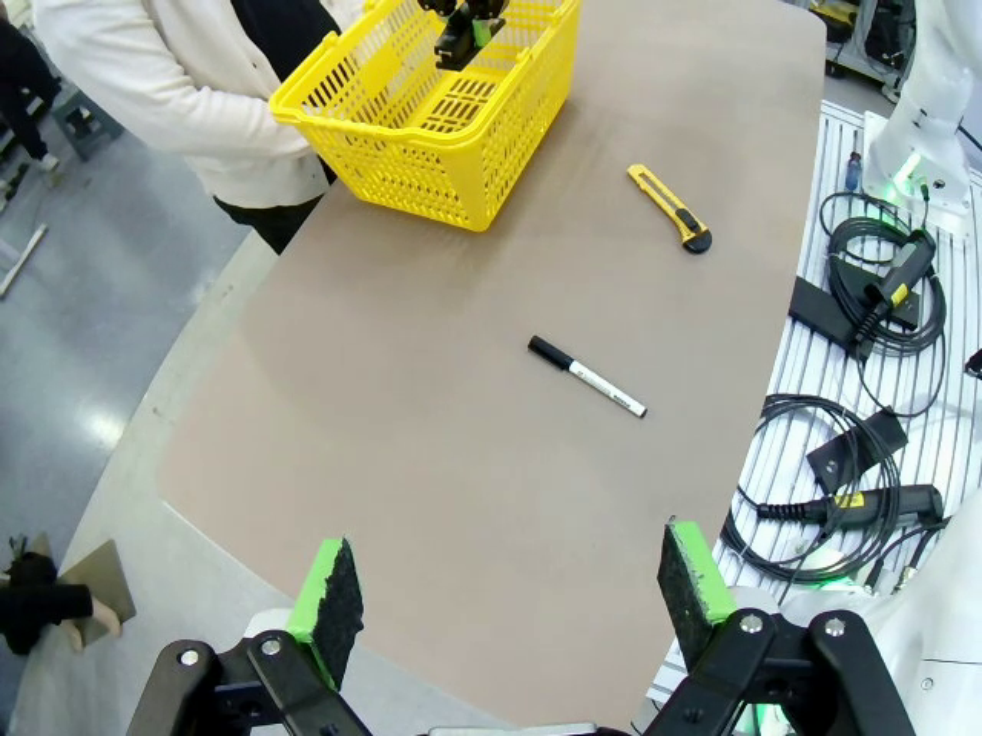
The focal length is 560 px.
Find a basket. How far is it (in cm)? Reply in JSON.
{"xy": [427, 141], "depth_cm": 45.7}
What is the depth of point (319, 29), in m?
0.655
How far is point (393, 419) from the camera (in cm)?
56.3
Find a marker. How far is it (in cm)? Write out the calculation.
Location: (547, 351)
Edge pixels: (530, 340), (645, 414)
Size in the image = √((645 - 530)² + (414 - 340)²) = 137 px
True size ≈ 13.7 cm
Distance = focal length × true size / size in the image = 560 × 13.7 / 137 = 56.0 cm
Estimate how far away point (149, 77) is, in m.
0.488
